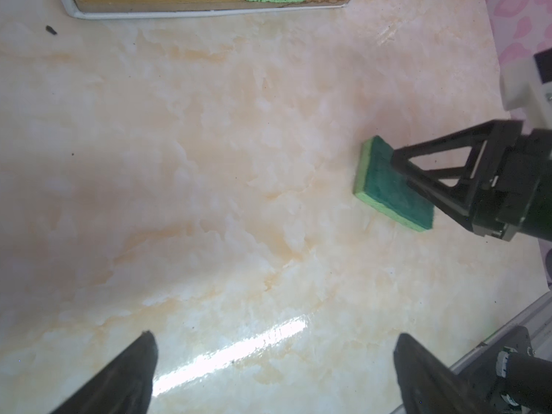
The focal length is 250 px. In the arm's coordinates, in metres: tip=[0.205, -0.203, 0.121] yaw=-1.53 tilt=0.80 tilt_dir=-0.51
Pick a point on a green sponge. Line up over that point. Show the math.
Green sponge: at (381, 187)
Where the gripper would land: (206, 300)
Offset right in the image ≈ 0.187 m
Offset up in the image ≈ 0.103 m
Image right, in the arm's axes = (cos(yaw), sin(yaw)) = (cos(-1.53), sin(-1.53)) = (0.041, -0.999)
Image up, in the arm's axes = (-sin(yaw), cos(yaw)) = (0.999, 0.041)
Move = offset right · image right + offset up · image up = 0.187 · (0.041, -0.999) + 0.103 · (0.999, 0.041) = (0.111, -0.183) m
Goal = tip + move = (0.205, -0.203) + (0.111, -0.183) = (0.316, -0.386) m
Distance to move = √(0.111² + (-0.183)²) = 0.214 m
Lined up to begin with (within 0.02 m)? 0.214 ≥ 0.02, so no
